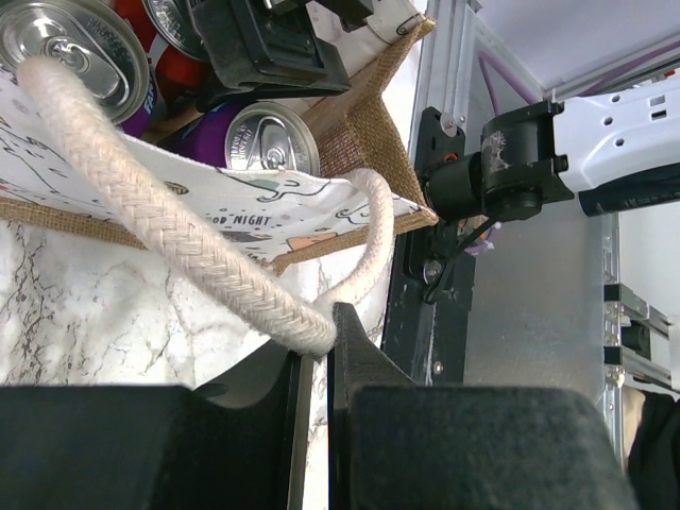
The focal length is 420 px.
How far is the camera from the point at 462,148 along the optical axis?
49.7 cm

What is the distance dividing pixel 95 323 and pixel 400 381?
22.9 centimetres

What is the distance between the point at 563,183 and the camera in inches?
13.02

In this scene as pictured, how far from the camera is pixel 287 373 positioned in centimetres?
8.5

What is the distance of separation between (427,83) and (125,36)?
1.256ft

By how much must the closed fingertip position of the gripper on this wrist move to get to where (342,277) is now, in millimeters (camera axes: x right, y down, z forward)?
(6, -3, 217)

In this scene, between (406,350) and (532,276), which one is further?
(532,276)

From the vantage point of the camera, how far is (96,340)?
244 millimetres

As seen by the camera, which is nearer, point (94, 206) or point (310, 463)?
point (310, 463)

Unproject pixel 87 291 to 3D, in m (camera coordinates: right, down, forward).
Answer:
(-0.152, 0.018, 0.244)

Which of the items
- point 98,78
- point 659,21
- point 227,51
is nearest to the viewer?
point 227,51

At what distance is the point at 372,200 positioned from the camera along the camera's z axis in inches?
6.64

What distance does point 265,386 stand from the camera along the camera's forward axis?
7.6 cm

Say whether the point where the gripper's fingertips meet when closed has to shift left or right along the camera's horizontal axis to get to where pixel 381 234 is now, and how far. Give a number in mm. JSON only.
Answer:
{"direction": "right", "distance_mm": 21}

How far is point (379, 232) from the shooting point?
155 mm

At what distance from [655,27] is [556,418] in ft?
2.410

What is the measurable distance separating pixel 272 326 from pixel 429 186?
14.59 inches

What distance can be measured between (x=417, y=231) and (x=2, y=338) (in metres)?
0.334

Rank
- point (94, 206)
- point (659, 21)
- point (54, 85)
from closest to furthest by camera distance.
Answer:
point (54, 85)
point (94, 206)
point (659, 21)

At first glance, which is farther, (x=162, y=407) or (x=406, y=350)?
(x=406, y=350)

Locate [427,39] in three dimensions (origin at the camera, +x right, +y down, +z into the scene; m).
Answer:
(0.100, -0.262, 0.492)

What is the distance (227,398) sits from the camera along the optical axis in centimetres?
6.8

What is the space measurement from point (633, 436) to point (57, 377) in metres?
0.997

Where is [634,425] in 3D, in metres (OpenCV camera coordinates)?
(0.594, 0.336, 0.840)

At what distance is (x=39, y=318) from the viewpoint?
0.229 meters

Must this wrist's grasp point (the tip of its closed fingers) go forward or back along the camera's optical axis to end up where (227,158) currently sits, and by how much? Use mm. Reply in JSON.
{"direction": "forward", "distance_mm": 35}

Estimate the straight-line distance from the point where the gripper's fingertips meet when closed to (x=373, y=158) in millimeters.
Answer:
102
